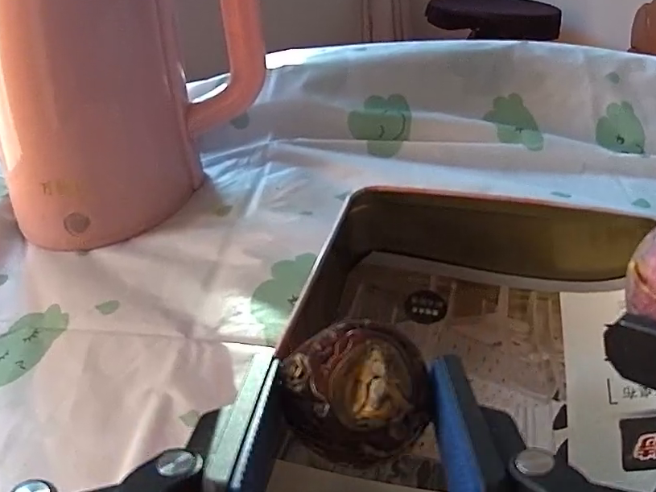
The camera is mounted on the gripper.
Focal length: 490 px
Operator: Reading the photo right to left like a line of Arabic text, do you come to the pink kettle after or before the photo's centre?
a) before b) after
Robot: b) after
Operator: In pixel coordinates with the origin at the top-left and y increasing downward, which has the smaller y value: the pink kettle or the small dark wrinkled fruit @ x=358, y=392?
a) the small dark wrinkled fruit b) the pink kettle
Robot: b) the pink kettle
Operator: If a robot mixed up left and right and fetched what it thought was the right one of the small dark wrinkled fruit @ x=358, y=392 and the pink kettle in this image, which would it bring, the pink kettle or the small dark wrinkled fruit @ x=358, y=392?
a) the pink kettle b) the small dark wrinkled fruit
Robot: a) the pink kettle
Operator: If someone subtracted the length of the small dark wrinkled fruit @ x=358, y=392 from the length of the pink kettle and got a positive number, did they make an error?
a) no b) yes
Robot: a) no
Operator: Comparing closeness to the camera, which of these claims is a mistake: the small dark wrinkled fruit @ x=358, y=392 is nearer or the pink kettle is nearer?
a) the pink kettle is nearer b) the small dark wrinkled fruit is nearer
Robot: a) the pink kettle is nearer
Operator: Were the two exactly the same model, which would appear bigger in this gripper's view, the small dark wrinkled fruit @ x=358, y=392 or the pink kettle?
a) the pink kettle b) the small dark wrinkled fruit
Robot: b) the small dark wrinkled fruit
